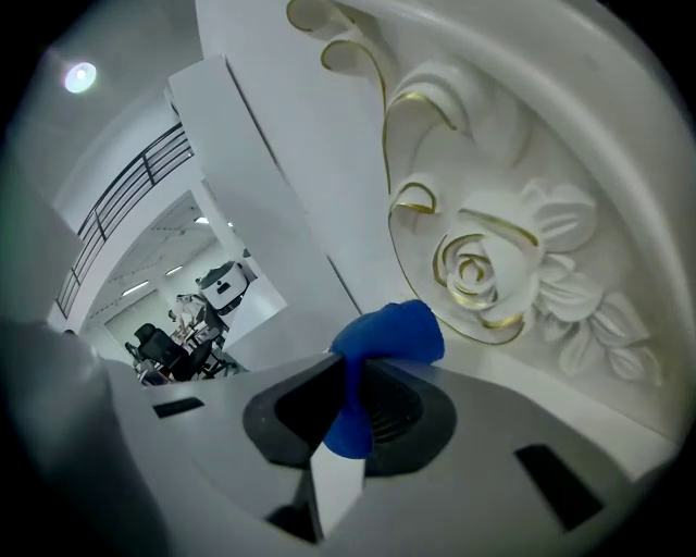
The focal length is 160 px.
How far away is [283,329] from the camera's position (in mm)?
657

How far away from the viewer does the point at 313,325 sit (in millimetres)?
713

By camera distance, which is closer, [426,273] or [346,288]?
[426,273]

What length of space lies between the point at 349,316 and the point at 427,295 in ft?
2.170

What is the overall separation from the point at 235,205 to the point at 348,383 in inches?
25.22

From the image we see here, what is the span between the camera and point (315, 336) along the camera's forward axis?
2.395 ft

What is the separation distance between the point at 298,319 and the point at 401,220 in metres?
0.655

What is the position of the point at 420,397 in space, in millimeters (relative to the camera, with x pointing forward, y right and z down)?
(54, 28, 50)

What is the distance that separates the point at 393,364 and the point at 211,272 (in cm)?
228.8

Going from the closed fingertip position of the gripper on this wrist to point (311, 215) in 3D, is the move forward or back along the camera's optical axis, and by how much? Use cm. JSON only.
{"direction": "forward", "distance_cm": 44.3}

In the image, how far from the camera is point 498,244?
0.206 feet

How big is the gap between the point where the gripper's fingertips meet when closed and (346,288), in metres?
0.643

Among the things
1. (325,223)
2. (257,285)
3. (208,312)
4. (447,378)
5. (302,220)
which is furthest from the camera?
(208,312)

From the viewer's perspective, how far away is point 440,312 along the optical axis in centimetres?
14.5

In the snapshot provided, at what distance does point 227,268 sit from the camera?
171.1 cm

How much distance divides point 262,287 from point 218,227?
6.075 feet

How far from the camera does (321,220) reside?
0.479 meters

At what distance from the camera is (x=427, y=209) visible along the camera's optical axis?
0.327 feet

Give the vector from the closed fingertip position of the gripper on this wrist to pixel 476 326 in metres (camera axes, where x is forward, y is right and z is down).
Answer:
(0.005, 0.109, -0.011)

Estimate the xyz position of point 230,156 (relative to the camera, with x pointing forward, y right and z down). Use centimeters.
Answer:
(42.7, -42.8, -42.0)

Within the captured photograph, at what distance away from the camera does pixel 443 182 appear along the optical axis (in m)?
0.079

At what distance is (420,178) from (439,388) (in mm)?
116

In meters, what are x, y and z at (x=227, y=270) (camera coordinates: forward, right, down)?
(1.696, -1.470, -0.053)

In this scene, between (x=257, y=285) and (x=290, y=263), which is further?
(x=257, y=285)

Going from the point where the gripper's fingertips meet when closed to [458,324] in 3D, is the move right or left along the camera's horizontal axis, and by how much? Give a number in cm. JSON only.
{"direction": "right", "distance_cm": 10.4}

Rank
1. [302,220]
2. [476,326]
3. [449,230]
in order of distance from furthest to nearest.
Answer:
1. [302,220]
2. [476,326]
3. [449,230]

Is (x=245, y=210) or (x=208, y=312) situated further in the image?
(x=208, y=312)
